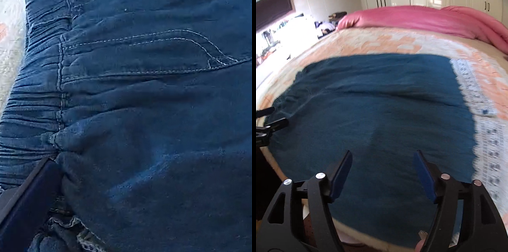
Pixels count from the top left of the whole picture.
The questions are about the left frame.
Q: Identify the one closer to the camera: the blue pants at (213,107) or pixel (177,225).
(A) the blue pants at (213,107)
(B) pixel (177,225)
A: B
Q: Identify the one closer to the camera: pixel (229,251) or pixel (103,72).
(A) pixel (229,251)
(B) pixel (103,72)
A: A
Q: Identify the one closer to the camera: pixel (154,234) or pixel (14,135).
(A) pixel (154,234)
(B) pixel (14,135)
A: A
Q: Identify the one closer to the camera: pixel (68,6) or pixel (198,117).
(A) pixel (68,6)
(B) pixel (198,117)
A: B
